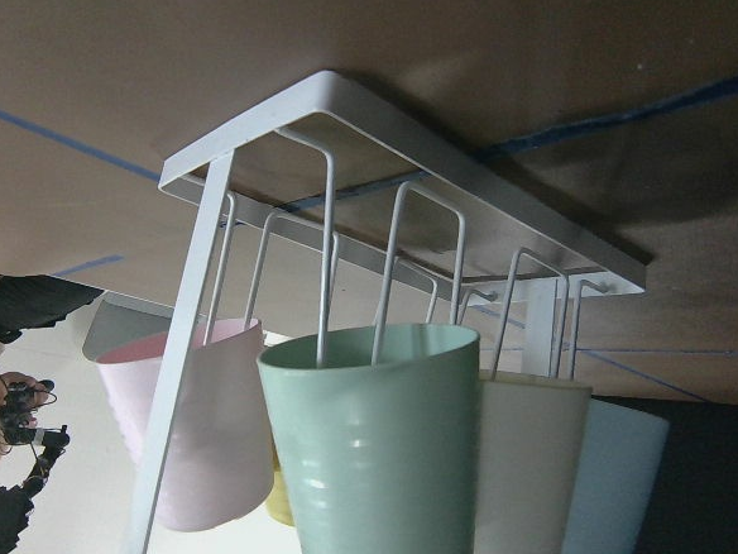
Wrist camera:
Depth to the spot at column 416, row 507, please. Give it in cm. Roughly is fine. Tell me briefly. The camera sees the spot at column 416, row 507 at a depth of 17 cm.
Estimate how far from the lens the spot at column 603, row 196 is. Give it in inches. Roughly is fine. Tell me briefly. In this image, the depth of the spot at column 603, row 196 is roughly 10 in.
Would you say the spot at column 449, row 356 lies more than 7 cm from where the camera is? Yes.
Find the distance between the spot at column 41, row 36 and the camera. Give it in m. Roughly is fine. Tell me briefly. The distance from the camera to the spot at column 41, row 36 is 0.19 m.
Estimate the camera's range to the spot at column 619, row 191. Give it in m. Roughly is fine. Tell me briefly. The spot at column 619, row 191 is at a depth of 0.24 m.
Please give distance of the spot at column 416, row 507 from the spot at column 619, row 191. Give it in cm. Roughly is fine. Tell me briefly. The spot at column 416, row 507 and the spot at column 619, row 191 are 15 cm apart.
